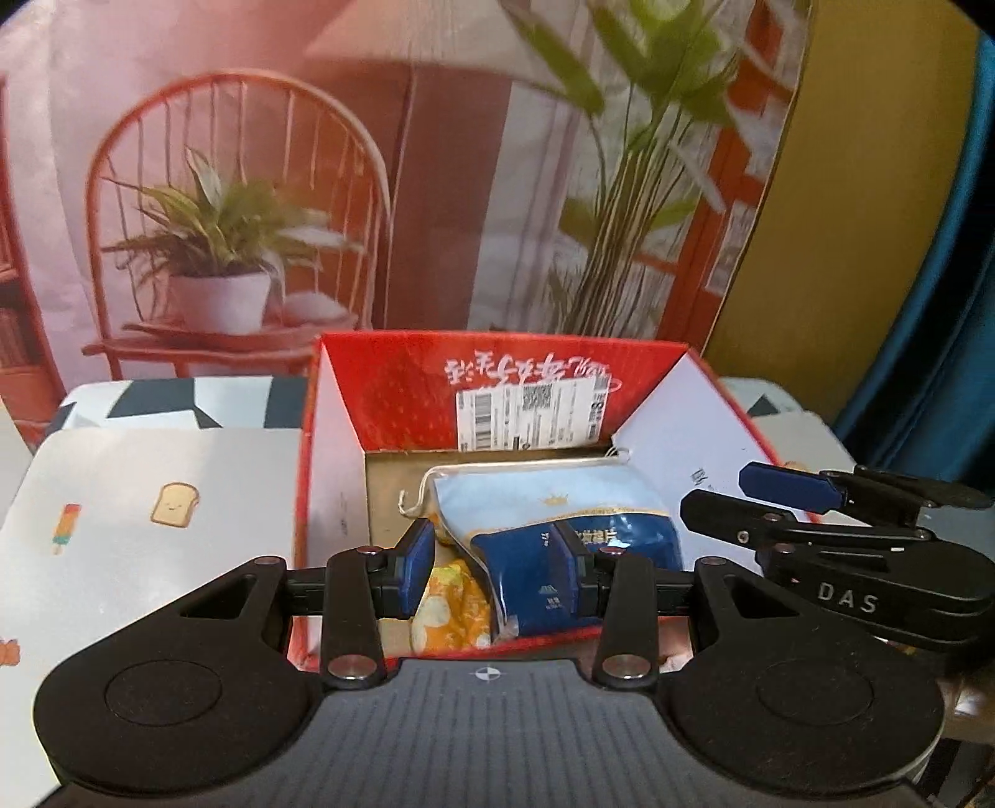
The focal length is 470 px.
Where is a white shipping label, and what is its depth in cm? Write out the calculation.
Location: (561, 413)
Opposite edges: (457, 423), (604, 408)
Span in pixels = √((604 − 457)² + (423 − 408)²) = 148 px
True span ≈ 12.8 cm
Depth = focal length × true span / span in pixels = 470 × 12.8 / 148 = 40.6 cm
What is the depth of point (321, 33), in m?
0.328
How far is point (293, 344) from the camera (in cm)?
57.5
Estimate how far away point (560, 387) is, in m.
0.370
